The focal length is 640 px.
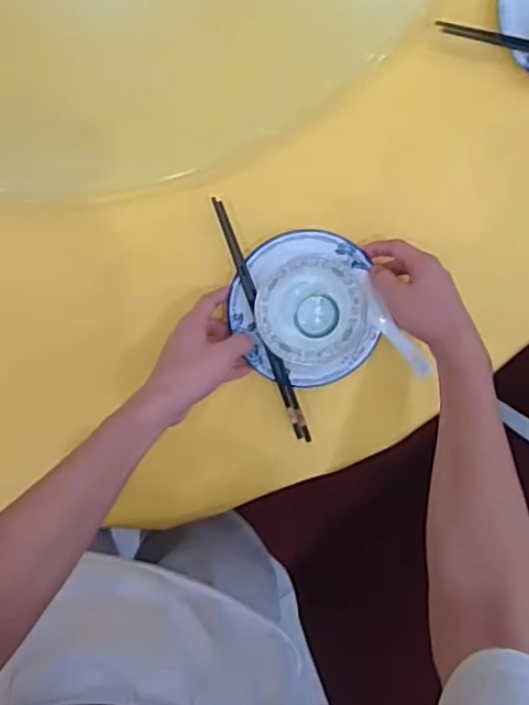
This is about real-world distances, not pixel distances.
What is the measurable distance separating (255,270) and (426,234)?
0.20 meters

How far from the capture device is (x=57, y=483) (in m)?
0.50

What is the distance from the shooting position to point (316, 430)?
0.73m

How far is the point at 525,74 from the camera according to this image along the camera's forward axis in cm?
64.3

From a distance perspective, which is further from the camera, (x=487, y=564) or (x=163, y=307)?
(x=163, y=307)

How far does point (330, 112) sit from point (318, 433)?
350mm

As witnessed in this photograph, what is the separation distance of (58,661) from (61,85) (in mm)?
559

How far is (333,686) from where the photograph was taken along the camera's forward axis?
2.811 feet

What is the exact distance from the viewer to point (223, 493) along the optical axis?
73.7 centimetres

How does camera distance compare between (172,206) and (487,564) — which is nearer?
(487,564)

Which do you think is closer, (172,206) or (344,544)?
(172,206)

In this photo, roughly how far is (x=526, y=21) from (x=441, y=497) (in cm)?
48.1

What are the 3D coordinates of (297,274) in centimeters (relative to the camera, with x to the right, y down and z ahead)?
(3.4, -8.0, 65.2)

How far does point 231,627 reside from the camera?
630mm

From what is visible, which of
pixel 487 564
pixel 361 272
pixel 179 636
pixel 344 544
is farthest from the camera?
pixel 344 544

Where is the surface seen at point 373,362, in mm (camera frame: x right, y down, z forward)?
(124, 11, 735)

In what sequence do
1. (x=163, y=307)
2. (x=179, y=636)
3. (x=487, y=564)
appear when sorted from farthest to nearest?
(x=163, y=307)
(x=179, y=636)
(x=487, y=564)

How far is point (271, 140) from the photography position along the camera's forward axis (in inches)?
26.99

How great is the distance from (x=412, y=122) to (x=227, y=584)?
0.58m

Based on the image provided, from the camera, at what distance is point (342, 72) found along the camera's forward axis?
660 millimetres

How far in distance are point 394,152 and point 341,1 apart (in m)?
0.16

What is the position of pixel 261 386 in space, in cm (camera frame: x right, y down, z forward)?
(-0.4, 3.7, 72.3)

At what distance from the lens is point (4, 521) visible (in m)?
0.47
